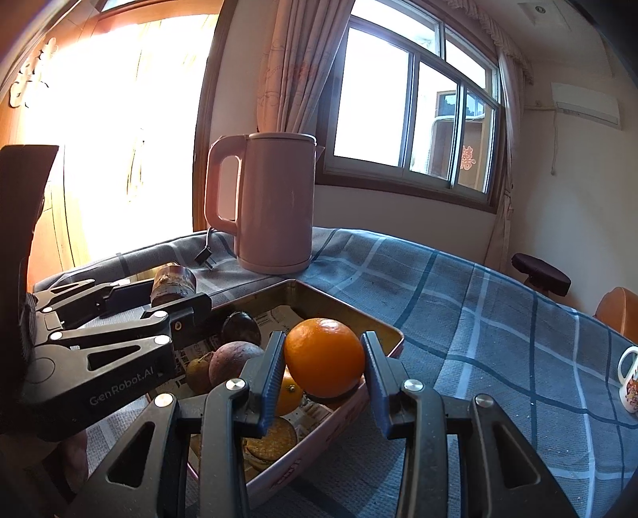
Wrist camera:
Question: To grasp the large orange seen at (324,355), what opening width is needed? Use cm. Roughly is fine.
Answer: about 3 cm

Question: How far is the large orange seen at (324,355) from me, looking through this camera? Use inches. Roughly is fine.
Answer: about 4 in

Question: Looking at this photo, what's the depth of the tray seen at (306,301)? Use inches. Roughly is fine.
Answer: about 11 in

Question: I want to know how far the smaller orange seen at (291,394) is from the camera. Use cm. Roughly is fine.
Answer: about 13 cm

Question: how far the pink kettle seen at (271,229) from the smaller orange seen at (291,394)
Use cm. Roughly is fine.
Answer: about 29 cm

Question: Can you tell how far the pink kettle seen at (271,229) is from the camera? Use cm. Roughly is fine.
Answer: about 37 cm

